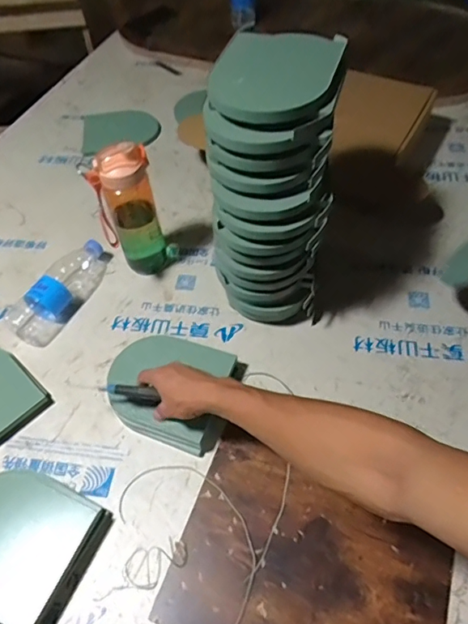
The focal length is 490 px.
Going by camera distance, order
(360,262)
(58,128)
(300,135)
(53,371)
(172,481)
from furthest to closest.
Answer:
(58,128)
(360,262)
(53,371)
(172,481)
(300,135)

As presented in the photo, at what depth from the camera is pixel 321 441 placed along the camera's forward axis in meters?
0.457

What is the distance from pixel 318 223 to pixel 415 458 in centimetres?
33.5

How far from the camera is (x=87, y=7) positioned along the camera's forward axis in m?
2.205

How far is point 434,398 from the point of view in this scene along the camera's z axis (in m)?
0.719

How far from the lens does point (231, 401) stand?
1.801ft

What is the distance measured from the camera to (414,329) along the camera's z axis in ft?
2.614

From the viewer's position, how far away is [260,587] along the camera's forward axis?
1.929ft

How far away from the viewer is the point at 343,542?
0.611m

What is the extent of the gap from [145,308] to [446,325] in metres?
0.507

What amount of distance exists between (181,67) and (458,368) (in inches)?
40.03

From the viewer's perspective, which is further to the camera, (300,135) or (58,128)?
(58,128)

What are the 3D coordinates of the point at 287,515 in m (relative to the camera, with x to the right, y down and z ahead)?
(0.069, 0.262, 0.633)

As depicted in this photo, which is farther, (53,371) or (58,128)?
(58,128)

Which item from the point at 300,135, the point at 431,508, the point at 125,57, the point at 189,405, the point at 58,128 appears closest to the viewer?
the point at 431,508

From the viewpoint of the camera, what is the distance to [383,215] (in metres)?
0.870

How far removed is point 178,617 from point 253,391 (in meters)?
0.283

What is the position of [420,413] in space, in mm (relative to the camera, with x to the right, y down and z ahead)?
(268, 146, 704)

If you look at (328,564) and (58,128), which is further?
(58,128)

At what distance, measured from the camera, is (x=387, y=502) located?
397 mm

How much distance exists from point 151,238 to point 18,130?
570mm

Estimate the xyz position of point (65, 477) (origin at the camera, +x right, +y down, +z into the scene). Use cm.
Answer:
(-23.3, 23.0, 68.2)

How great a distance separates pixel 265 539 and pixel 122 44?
1.291 metres
